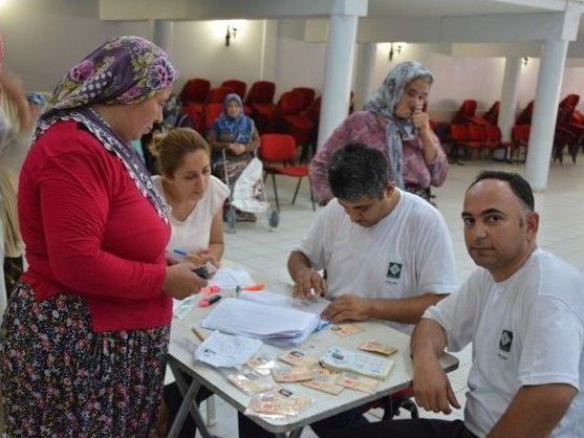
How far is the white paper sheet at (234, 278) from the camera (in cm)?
251.0
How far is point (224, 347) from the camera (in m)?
1.833
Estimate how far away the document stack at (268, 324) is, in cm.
203.3
